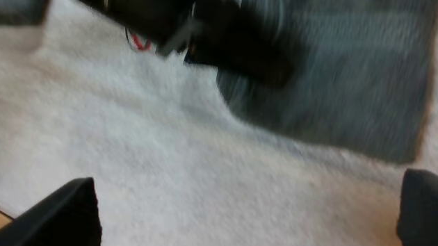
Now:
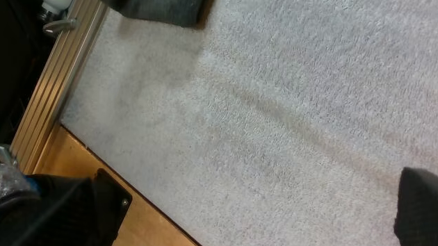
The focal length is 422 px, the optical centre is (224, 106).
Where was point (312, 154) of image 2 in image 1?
[172, 139]
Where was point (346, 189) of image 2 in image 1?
[205, 165]
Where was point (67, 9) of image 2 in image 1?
out of view
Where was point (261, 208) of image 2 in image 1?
[130, 199]
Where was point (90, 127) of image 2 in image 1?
out of view
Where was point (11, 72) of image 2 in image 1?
out of view
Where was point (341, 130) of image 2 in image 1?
[196, 113]
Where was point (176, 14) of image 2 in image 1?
[23, 18]
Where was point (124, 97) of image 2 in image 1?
out of view
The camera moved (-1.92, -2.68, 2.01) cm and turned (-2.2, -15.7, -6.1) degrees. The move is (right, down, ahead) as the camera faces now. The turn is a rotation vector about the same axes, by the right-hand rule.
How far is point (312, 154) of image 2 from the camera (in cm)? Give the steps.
Match in image 1: (172, 139)
Lens distortion: small
Corrected for the turn = (172, 139) rotated by (2.2, 15.7, 6.1) degrees = (286, 123)
Shift in y = 123 - 154 = -31 px
Pixels from centre = 123 - 106 = 17 px
Depth = (focal length * move down - pixels from centre * move ahead) / shift = (422 * (-2.68) - 17 * 2.01) / (-31) = (-1130.96 - 34.17) / (-31) = -1165.13 / (-31) = 37.6 cm
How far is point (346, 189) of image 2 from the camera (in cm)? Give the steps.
Match in image 1: (205, 165)
Lens distortion: small
Corrected for the turn = (205, 165) rotated by (2.2, 15.7, 6.1) degrees = (316, 154)
Shift in y = 154 - 189 = -35 px
Pixels from centre = 154 - 106 = 48 px
Depth = (focal length * move down - pixels from centre * move ahead) / shift = (422 * (-2.68) - 48 * 2.01) / (-35) = (-1130.96 - 96.48) / (-35) = -1227.44 / (-35) = 35.1 cm
